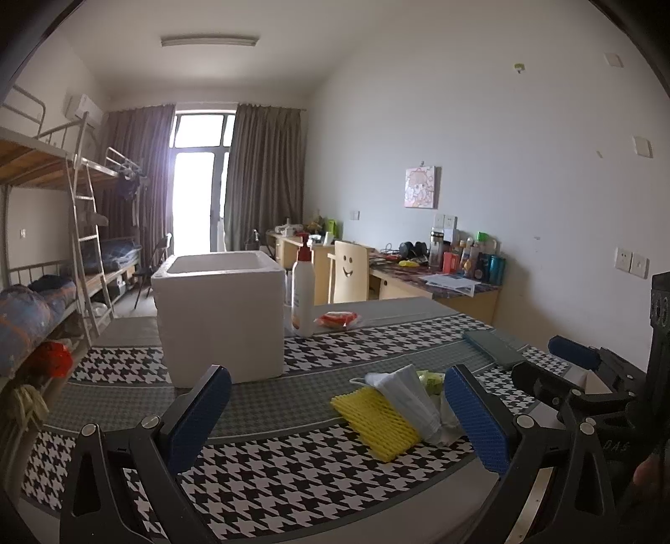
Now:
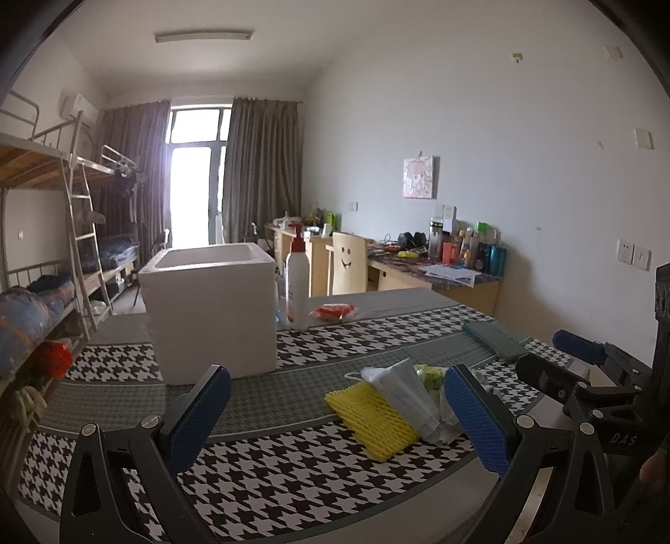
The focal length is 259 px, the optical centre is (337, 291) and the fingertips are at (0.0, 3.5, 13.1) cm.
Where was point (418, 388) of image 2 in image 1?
[420, 393]
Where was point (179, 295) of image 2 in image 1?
[190, 300]
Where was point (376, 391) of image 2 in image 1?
[380, 395]
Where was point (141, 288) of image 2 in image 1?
[143, 291]
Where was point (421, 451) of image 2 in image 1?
[423, 452]
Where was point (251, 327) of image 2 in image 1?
[259, 333]
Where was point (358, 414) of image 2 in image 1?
[363, 417]
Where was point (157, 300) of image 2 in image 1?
[167, 305]
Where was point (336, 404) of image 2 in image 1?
[341, 407]
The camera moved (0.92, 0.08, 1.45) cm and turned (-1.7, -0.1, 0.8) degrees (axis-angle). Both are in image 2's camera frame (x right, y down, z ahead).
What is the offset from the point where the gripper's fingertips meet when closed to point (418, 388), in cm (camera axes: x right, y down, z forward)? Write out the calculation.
In image 1: (420, 393)
Lens distortion: small
With the camera's turn undone = (420, 393) rotated by (1.7, 0.1, -0.8) degrees = (421, 383)
Disparity in y = 383 - 388 = -5 px, too small to triangulate
Estimated depth ≈ 25.7 cm
Right of the camera ≈ 8.8 cm
Down from the camera ≈ 10.5 cm
Offset = (right, down, depth) - fingertips = (8.8, 10.5, 25.7) - (0.0, 3.5, 13.1) = (8.8, 7.0, 12.6) cm
Would the fingertips close on that exact spot? no
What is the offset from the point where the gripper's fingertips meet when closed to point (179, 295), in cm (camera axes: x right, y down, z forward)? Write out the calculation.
In image 1: (190, 300)
Lens distortion: too large to triangulate
Estimated depth ≈ 25.4 cm
Right of the camera ≈ -17.9 cm
Down from the camera ≈ 0.4 cm
Offset = (right, down, depth) - fingertips = (-17.9, 0.4, 25.4) - (0.0, 3.5, 13.1) = (-17.9, -3.1, 12.3) cm
Would the fingertips close on that exact spot? no
